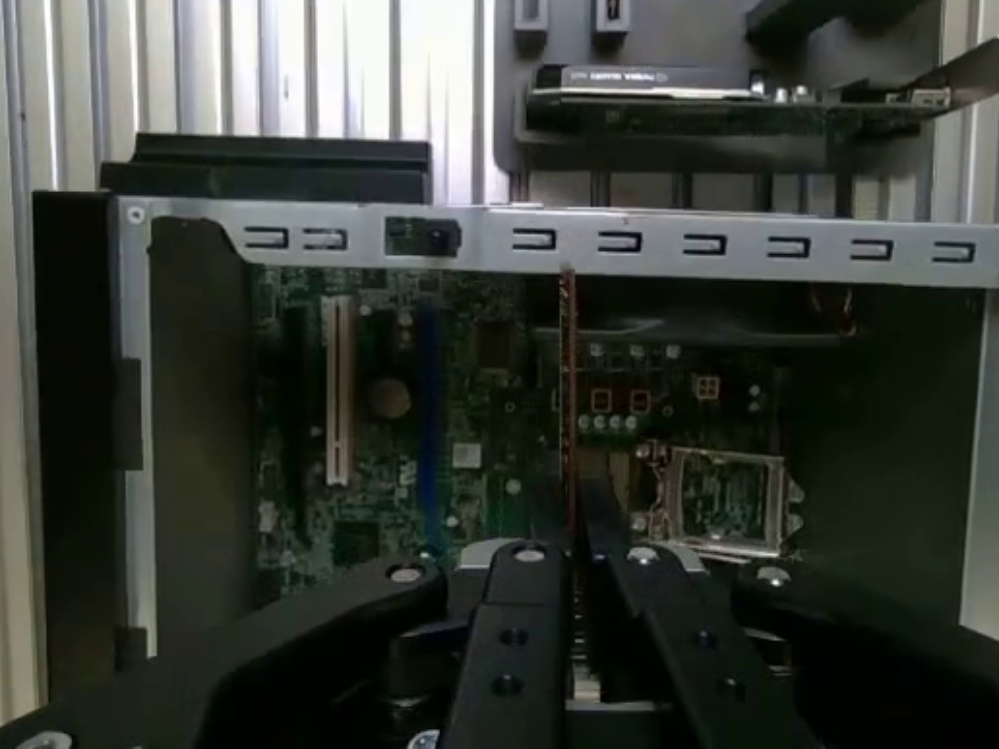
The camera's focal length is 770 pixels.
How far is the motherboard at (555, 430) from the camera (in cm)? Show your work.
Physical size ≈ 24.6 cm
Edges: (257, 433), (774, 428)
Apparent size = √((774 − 257)² + (433 − 428)²) = 517 px
Distance from the camera = focal length × physical size / apparent size = 770 × 24.6 / 517 = 36.6 cm
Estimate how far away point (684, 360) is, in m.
0.363
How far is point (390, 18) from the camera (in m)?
0.354
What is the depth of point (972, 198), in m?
0.368
